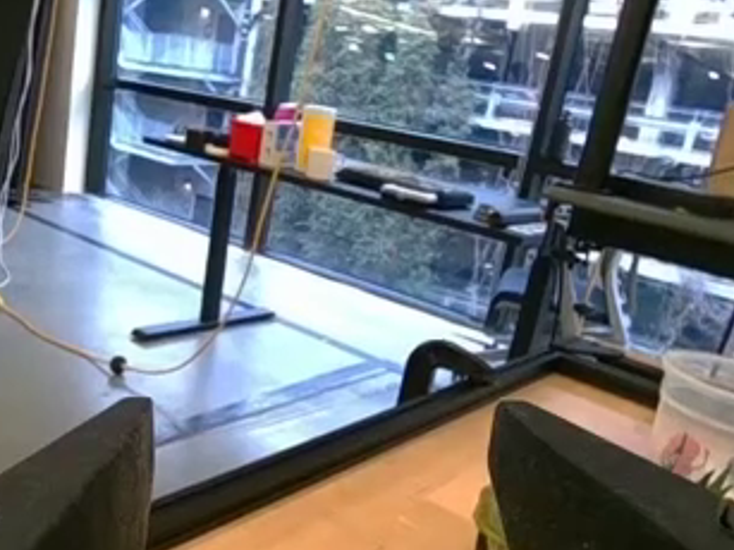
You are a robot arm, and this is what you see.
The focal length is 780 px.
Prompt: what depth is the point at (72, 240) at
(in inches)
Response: 153.0 inches

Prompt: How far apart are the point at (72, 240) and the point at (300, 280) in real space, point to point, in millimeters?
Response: 1224 millimeters

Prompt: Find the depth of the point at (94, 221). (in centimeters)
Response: 413.9 centimeters

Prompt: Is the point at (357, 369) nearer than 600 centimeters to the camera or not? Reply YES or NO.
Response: YES

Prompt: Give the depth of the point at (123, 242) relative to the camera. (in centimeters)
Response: 391.5 centimeters

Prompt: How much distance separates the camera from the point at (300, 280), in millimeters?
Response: 3786 millimeters

